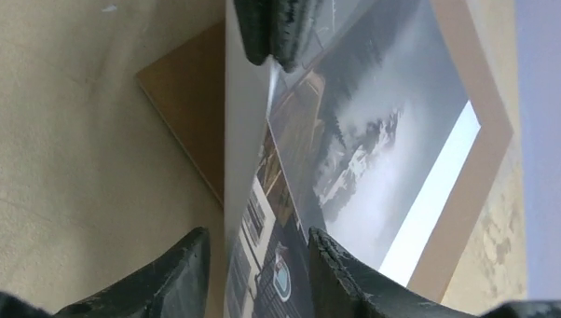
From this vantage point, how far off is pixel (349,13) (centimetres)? Around 32 centimetres
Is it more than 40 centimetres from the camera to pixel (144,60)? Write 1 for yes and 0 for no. 0
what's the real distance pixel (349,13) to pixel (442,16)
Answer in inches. Around 6 inches
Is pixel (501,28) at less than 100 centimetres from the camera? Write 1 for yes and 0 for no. 1
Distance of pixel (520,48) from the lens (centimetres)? Around 59 centimetres
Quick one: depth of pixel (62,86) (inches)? Around 7 inches
